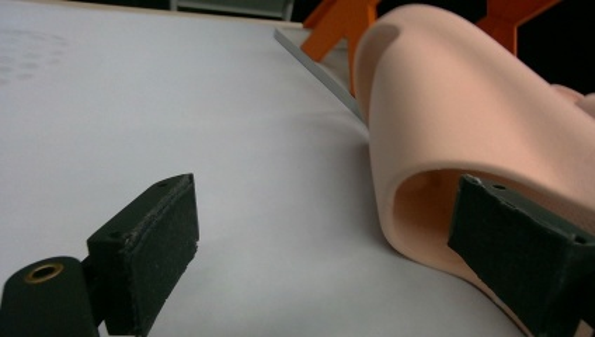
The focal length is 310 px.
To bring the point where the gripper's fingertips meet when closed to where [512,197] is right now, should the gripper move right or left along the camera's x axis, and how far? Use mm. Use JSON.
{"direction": "right", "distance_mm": 48}

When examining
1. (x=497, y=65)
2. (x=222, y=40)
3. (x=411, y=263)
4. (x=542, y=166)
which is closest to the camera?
(x=542, y=166)

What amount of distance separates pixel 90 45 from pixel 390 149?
0.944 ft

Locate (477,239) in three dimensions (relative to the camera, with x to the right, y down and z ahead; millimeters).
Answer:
(52, 20, 87)

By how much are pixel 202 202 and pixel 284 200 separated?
0.153 feet

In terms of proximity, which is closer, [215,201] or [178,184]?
[178,184]

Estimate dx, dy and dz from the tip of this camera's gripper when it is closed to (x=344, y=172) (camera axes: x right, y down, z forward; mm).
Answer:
(24, -5, 103)

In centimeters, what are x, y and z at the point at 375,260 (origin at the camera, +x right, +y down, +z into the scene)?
(4.2, 4.9, 16.4)

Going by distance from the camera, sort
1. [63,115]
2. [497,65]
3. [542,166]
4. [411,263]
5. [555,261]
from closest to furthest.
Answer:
1. [555,261]
2. [542,166]
3. [497,65]
4. [411,263]
5. [63,115]

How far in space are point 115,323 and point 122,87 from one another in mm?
219

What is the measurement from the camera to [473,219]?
89 mm

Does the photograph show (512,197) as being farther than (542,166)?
No

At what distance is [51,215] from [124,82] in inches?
5.39

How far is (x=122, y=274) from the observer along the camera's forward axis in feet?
0.199

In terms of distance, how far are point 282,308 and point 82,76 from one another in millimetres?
231

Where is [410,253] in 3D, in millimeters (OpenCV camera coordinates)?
(61, 46, 164)

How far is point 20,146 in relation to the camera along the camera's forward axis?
16.8 centimetres

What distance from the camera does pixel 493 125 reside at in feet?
0.416

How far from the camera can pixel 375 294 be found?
0.488ft

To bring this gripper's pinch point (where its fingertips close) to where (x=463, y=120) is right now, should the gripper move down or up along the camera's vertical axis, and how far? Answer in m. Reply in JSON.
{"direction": "up", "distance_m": 0.028}

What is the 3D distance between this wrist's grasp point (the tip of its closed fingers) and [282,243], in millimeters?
58

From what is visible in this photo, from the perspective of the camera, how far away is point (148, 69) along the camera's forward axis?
265 mm

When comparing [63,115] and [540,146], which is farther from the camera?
[63,115]

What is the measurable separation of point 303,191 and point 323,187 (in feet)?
0.049

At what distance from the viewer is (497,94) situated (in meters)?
0.136

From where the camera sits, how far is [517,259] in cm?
7.4

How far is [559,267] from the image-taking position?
0.065 m
